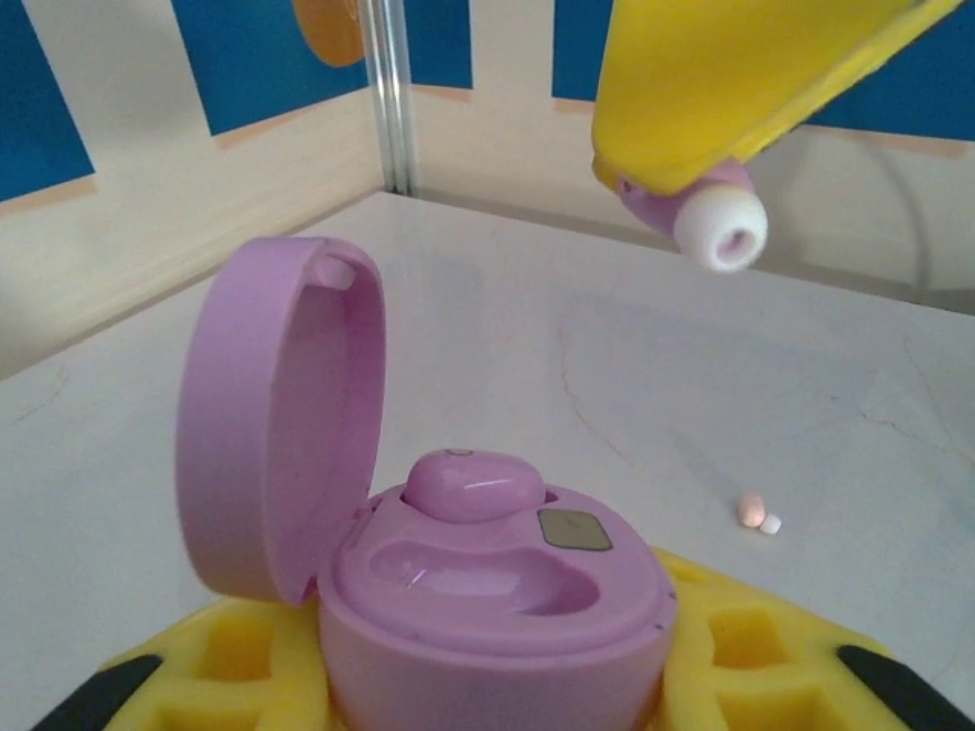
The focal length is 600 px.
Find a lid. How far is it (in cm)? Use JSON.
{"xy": [279, 297], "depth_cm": 5.4}
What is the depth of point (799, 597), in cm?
31.3
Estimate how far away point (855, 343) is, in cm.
50.0
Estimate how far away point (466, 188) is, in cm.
84.3
